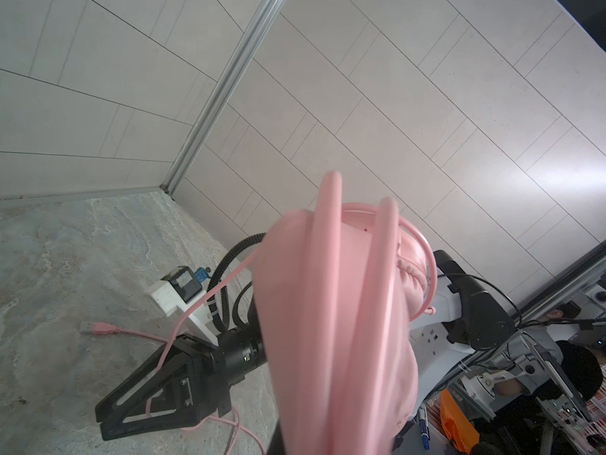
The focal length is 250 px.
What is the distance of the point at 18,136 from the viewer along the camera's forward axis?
1.359ft

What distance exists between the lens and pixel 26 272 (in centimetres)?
37.2

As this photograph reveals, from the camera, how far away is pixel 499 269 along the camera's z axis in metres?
0.698

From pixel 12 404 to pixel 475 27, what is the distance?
3.292 ft

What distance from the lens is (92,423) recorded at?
0.967ft

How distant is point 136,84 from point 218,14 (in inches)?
8.99

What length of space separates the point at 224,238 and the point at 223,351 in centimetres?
59.6

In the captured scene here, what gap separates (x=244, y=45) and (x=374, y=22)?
33.2 centimetres

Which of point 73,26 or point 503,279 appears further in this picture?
point 503,279

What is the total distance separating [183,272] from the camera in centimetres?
27.0

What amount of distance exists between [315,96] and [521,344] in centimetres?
90.8

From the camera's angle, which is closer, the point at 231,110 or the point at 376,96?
the point at 376,96

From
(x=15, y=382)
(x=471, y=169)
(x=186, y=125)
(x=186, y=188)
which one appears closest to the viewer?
(x=15, y=382)

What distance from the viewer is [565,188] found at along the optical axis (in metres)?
0.634

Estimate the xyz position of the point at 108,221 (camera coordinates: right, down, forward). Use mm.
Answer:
(-414, -12, 546)

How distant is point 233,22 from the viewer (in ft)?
2.055

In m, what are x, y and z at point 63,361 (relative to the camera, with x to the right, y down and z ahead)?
(-0.309, 0.162, 0.321)

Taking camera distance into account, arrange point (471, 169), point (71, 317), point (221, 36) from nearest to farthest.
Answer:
point (71, 317) → point (221, 36) → point (471, 169)

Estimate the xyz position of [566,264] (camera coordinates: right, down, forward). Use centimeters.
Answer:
(69.9, 9.2, 66.3)

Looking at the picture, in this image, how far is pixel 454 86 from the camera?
2.108ft

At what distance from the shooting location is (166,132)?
68.3 centimetres

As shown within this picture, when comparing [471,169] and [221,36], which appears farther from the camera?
[471,169]

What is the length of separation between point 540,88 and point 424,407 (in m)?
0.898
